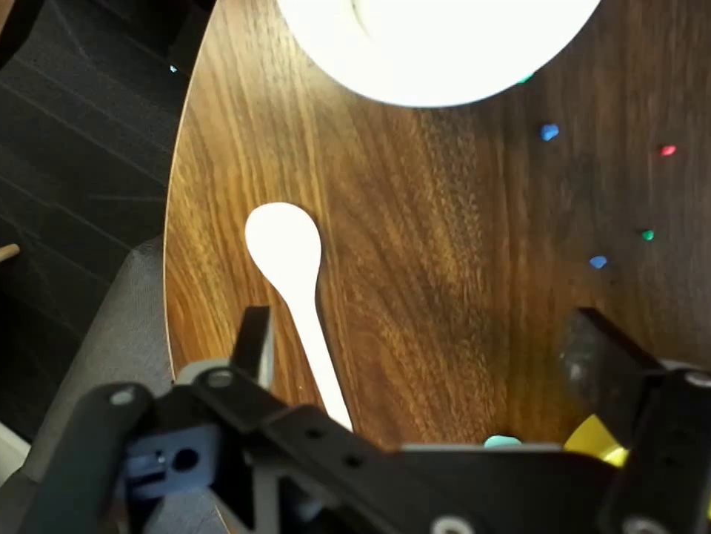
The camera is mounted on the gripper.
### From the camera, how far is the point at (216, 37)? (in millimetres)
255

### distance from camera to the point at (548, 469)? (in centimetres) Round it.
9

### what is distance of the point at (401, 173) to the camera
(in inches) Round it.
11

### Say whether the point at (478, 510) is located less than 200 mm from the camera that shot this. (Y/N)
Y.

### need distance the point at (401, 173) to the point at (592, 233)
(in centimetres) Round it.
10

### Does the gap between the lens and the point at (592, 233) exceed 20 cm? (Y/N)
Y.

